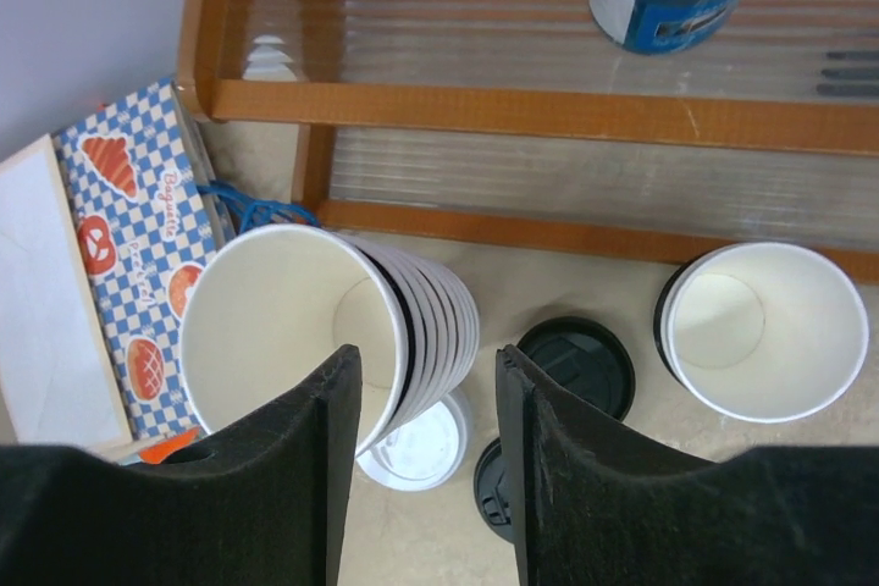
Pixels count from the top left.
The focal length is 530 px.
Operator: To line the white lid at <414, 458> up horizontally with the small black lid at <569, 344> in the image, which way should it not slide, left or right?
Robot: left
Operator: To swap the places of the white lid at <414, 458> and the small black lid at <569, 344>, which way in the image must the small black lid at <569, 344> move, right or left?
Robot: left
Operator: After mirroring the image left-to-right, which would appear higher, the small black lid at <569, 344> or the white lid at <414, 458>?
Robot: the small black lid
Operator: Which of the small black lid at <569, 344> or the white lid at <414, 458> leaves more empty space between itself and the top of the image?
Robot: the white lid
